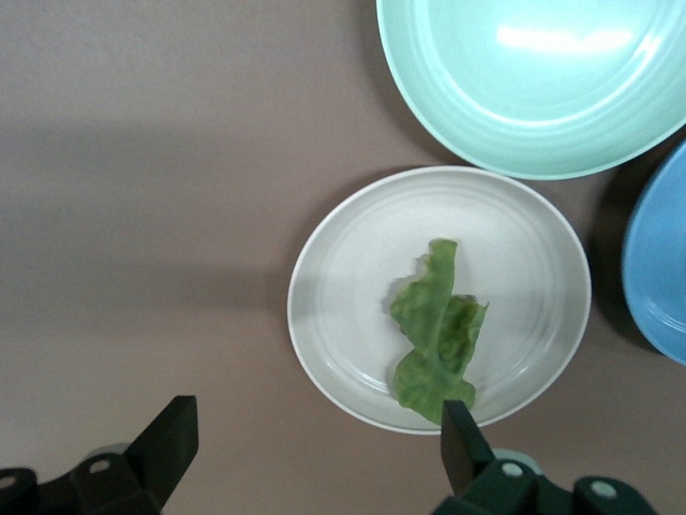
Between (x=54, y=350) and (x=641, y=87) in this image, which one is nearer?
(x=641, y=87)

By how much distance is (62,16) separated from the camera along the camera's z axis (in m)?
0.239

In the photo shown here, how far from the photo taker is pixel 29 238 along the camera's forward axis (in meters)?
0.289

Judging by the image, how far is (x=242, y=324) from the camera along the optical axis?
31.1 centimetres

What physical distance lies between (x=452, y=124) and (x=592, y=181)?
10.6 centimetres

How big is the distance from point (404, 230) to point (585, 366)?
0.599ft

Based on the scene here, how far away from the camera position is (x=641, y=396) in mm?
327

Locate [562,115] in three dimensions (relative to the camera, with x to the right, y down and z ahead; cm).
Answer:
(12.7, -8.7, 24.3)

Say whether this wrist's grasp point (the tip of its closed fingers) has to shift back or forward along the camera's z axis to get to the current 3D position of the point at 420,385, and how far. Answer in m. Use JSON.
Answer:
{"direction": "forward", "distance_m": 0.126}

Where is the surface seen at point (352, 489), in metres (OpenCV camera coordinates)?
(0.005, 0.203, 0.369)

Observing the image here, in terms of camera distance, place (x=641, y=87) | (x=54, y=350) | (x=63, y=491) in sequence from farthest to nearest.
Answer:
1. (x=54, y=350)
2. (x=641, y=87)
3. (x=63, y=491)

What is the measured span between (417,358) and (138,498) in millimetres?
221

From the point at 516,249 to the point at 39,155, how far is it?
31.9 cm

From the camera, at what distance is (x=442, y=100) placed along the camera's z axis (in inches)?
9.29

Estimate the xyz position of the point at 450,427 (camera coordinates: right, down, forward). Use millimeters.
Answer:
(34, 54, 134)

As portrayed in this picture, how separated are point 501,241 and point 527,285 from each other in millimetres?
39

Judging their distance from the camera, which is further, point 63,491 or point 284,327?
point 284,327

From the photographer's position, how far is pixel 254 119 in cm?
25.8

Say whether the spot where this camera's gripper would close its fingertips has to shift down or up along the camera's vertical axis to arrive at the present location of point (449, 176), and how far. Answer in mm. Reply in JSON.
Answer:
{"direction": "up", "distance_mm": 113}

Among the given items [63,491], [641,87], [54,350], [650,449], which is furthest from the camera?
[650,449]

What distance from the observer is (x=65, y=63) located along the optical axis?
248 millimetres

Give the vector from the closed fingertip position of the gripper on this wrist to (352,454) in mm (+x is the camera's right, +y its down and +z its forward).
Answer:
(15, 102, 190)

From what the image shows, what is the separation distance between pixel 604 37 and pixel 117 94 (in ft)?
0.941

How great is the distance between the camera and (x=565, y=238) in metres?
0.257

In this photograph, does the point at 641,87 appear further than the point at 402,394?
No

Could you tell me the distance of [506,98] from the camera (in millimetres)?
242

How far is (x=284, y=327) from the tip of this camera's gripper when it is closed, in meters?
0.152
